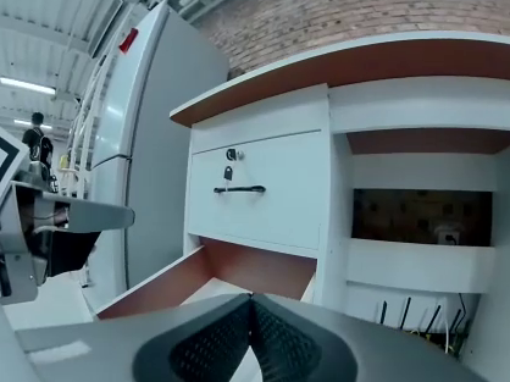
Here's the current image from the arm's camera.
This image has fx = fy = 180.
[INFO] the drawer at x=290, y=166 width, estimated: 17 cm
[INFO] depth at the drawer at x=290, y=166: 28 cm
